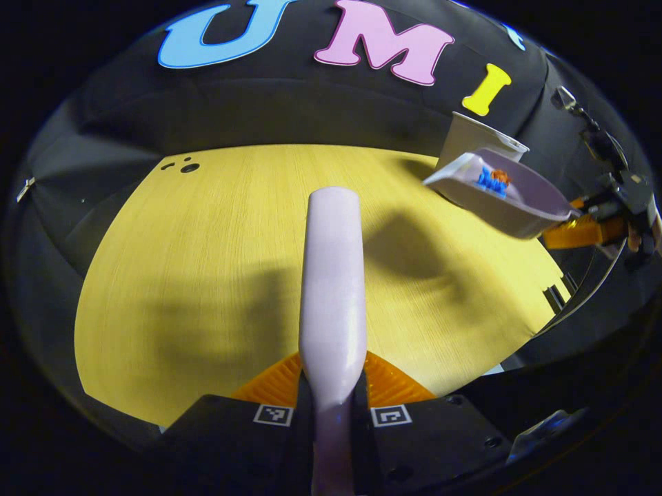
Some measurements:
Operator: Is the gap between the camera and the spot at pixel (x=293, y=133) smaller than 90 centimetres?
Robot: yes
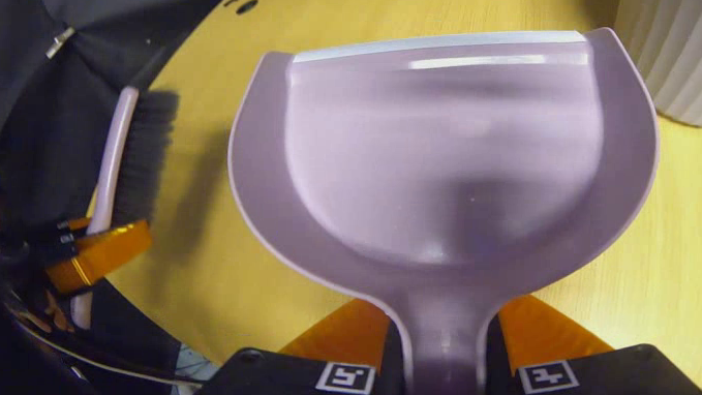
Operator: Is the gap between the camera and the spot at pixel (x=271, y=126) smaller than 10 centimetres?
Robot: no
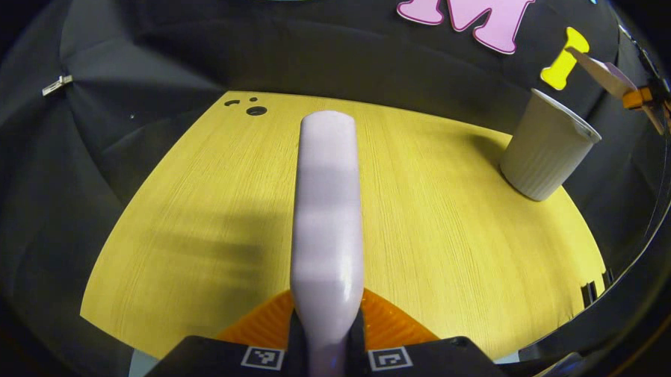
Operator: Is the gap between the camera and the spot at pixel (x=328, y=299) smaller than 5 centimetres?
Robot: no
